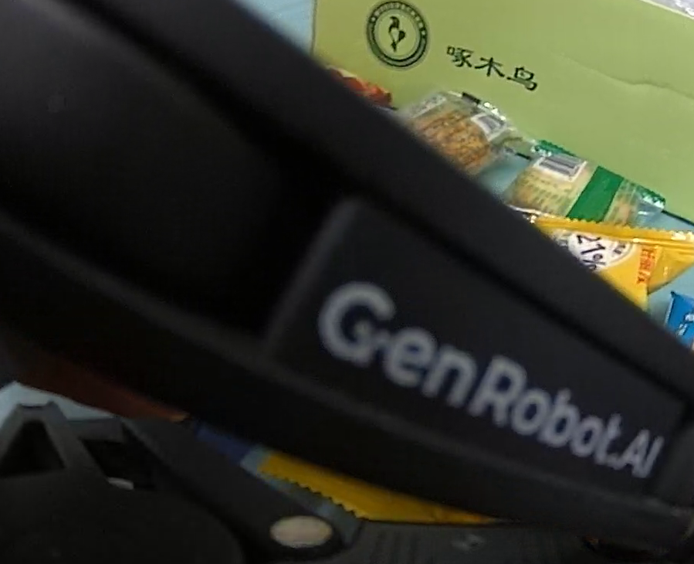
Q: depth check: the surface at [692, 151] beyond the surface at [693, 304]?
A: yes
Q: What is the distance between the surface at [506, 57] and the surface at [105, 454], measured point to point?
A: Somewhere around 22.4 cm.
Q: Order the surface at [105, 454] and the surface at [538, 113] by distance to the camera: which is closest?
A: The surface at [105, 454], by the look of it.
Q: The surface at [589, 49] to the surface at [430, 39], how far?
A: 7.6 cm
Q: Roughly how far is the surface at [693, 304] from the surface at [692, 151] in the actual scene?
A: They're about 8.5 cm apart.
